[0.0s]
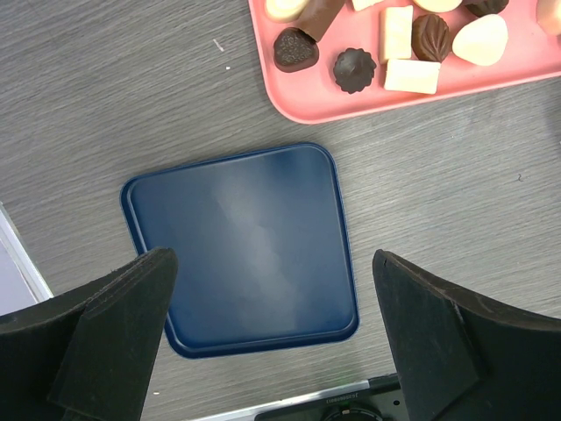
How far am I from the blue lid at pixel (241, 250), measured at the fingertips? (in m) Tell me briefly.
0.165 m.
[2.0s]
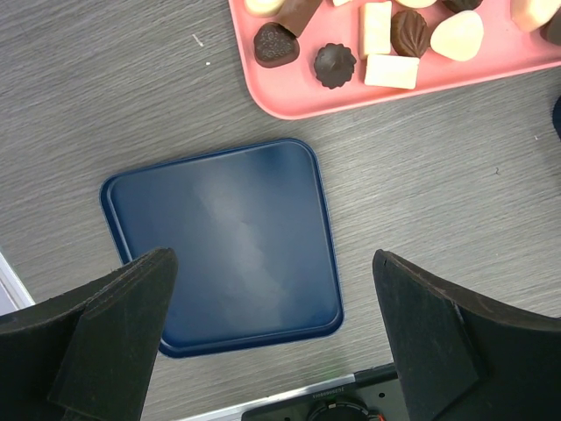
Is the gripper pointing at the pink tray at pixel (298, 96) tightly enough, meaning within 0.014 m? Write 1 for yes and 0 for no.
0
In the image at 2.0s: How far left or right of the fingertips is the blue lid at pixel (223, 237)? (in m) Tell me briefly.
About 0.047 m left, I think.
